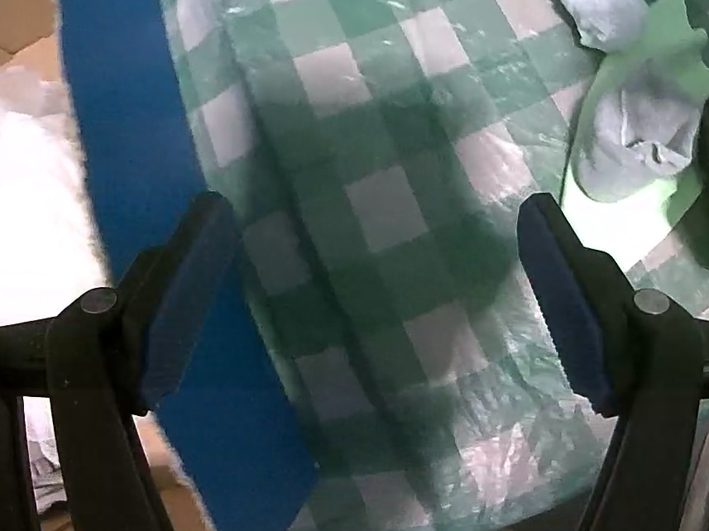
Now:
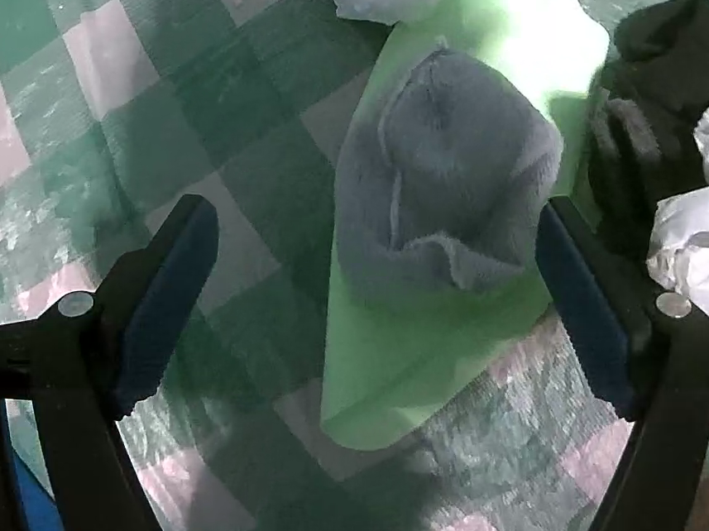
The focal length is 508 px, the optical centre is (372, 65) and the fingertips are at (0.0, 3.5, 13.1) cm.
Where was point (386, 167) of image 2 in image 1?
[621, 111]
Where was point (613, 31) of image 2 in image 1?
out of view
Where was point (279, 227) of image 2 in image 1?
[535, 157]
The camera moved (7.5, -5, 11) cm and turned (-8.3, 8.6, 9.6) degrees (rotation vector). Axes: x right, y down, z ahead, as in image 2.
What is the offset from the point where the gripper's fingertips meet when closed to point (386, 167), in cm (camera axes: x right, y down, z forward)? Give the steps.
Same point in image 1: (621, 111)
Lens distortion: significant, but it mostly cancels in the depth
Corrected for the turn = (621, 111) rotated by (8.3, -8.6, -9.6) degrees = (531, 3)
Shift in y = 3 - 167 = -164 px
Pixels from centre = 3 - 65 = -62 px
Depth = (focal length * move down - pixels from centre * move ahead) / shift = (508 * (-5) - (-62) * 11) / (-164) = (-2540 - (-682)) / (-164) = -1858 / (-164) = 11.3 cm
Right of the camera = (x - centre x) * depth / focal length = (386 - 372) * 11.3 / 508 = 0.3 cm
Down from the camera = (y - centre y) * depth / focal length = (167 - 65) * 11.3 / 508 = 2.3 cm
From the fingertips = (right, down, depth) - fingertips = (0.3, 2.3, 11.3) - (0.0, 3.5, 13.1) = (0.3, -1.2, -1.8) cm
Is that point where the fingertips would close? maybe
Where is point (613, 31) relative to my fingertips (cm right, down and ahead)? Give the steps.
Same point in image 1: out of view, so can't triangulate
Estimated depth ≈ 15.9 cm
Right of the camera ≈ 8.2 cm
Down from the camera ≈ -1.2 cm
From the fingertips = (right, down, depth) - fingertips = (8.2, -1.2, 15.9) - (0.0, 3.5, 13.1) = (8.2, -4.7, 2.8) cm
Is that point where the fingertips would close? no
